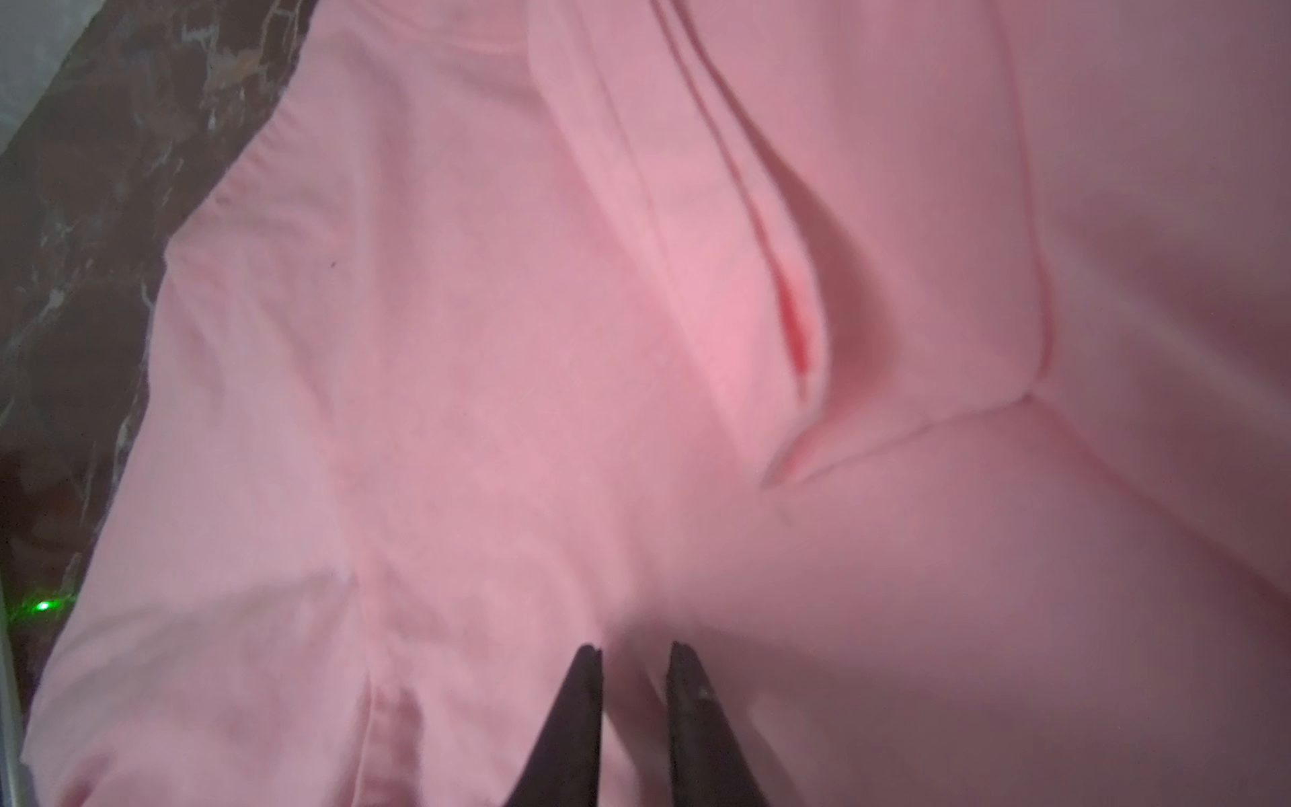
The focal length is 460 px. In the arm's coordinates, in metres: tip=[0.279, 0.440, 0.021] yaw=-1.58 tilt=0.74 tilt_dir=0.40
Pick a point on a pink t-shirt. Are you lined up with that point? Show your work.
Pink t-shirt: at (764, 329)
Spot straight below the gripper: (630, 659)
Gap right in the image ≈ 0.032 m
Gap up in the image ≈ 0.062 m
Image right, in the arm's axes = (cos(yaw), sin(yaw)) = (cos(-1.58), sin(-1.58)) = (-0.009, -1.000)
Image up, in the arm's axes = (-sin(yaw), cos(yaw)) = (1.000, -0.009)
Move = gap right × image right + gap up × image up = 0.032 × (-0.009, -1.000) + 0.062 × (1.000, -0.009) = (0.062, -0.033) m
New position = tip + move = (0.279, 0.440) + (0.062, -0.033) = (0.341, 0.407) m
Length of the move = √(0.062² + (-0.033)²) = 0.070 m
Lined up (within 0.02 m)? 0.070 ≥ 0.02, so no
